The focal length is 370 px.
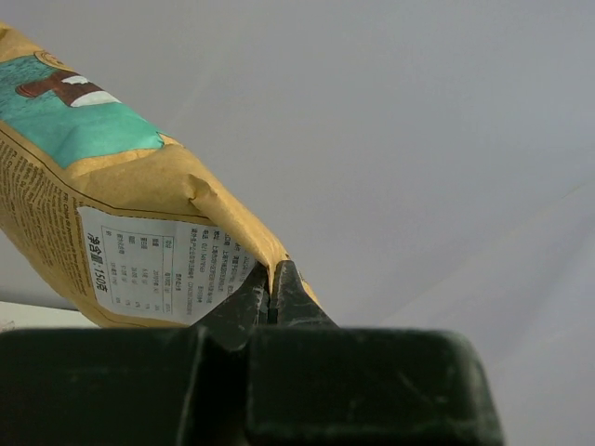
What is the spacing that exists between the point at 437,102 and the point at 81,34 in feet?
1.525

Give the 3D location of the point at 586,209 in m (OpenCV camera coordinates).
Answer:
(0.651, -0.038, 0.795)

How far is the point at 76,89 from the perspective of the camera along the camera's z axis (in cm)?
15.0

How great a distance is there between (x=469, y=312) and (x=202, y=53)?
0.855m

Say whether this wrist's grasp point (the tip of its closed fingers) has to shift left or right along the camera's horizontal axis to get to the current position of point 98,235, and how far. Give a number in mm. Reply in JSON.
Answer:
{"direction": "left", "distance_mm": 69}

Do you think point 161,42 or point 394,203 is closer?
point 161,42

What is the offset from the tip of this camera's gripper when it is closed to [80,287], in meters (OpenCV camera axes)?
(-0.086, 0.010, 0.008)

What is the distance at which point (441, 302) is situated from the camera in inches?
38.41

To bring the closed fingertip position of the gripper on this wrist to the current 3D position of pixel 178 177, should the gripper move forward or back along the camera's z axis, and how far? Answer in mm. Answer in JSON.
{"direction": "back", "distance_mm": 20}

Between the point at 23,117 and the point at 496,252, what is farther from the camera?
the point at 496,252

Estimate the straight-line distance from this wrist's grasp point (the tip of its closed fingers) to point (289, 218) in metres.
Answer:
0.502

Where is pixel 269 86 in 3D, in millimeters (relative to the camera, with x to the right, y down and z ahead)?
(-27, -176, 459)

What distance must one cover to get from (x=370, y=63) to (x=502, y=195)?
1.547 feet

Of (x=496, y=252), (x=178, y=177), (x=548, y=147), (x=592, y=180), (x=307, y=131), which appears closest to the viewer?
(x=178, y=177)

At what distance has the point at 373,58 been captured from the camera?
0.464 meters

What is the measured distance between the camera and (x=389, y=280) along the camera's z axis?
0.910 m

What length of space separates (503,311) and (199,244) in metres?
0.923

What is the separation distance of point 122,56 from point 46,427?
1.465ft

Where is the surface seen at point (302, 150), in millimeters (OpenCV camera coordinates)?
(18, -114, 545)

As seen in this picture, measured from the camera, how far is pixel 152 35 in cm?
38.6

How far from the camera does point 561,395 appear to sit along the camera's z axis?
0.742 metres

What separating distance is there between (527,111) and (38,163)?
0.690 meters

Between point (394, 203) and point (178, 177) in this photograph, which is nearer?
point (178, 177)

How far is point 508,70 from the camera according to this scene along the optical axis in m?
0.523

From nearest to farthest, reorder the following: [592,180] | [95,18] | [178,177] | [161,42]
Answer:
[178,177]
[95,18]
[161,42]
[592,180]

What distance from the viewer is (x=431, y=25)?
451 mm

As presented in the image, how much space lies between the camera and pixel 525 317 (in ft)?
2.703
